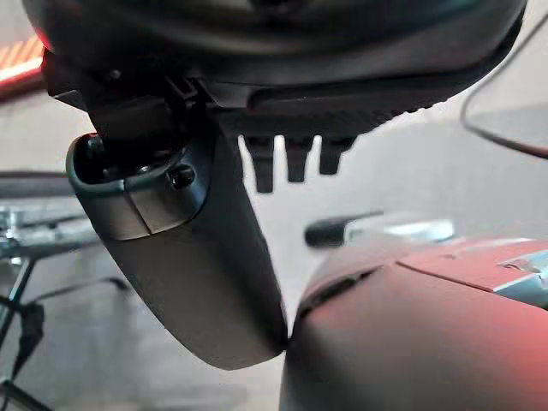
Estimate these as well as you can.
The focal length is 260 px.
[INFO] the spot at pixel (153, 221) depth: 5.7 centimeters
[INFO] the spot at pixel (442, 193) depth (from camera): 55.0 centimeters
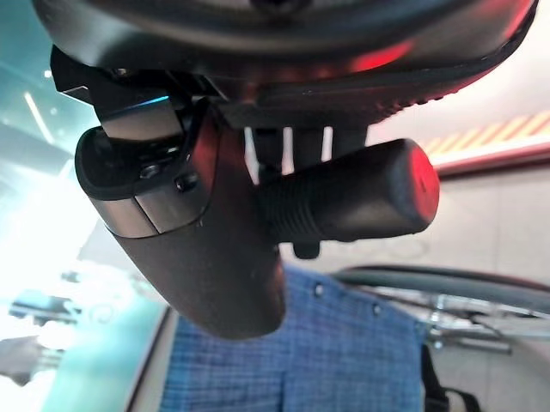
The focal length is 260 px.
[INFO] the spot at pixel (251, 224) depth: 7.3 centimeters
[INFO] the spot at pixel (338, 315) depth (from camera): 27.6 centimeters
